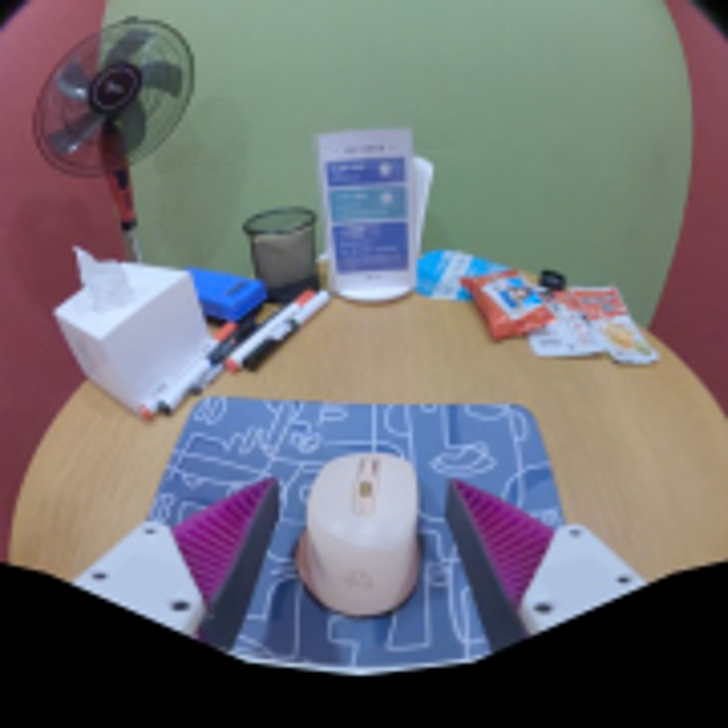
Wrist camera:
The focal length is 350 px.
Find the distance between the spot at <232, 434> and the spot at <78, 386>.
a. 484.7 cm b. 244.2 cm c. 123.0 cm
c.
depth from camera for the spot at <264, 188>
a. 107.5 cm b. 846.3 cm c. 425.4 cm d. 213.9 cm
a.
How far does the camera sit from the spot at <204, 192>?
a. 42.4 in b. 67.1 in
a.
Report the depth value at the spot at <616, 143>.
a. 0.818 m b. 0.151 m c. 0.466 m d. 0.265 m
a.
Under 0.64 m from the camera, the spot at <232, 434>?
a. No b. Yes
b.
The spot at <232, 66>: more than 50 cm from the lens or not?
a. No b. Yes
b.
